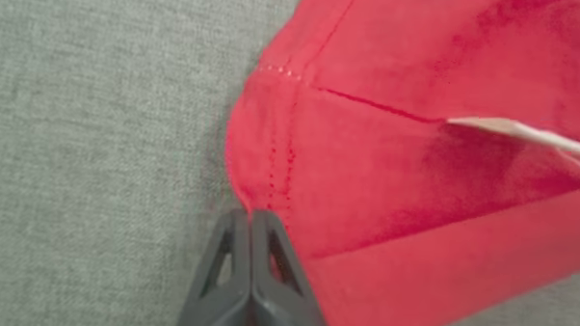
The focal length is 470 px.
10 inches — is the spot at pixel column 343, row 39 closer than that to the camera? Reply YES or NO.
YES

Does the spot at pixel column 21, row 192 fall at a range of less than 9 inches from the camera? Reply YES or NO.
YES

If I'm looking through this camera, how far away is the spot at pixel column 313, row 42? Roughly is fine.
6 inches

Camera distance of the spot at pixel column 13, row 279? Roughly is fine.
4 inches

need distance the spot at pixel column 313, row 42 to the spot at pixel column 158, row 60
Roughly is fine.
2 inches

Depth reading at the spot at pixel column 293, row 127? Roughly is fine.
5 inches

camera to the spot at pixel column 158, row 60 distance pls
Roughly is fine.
5 inches

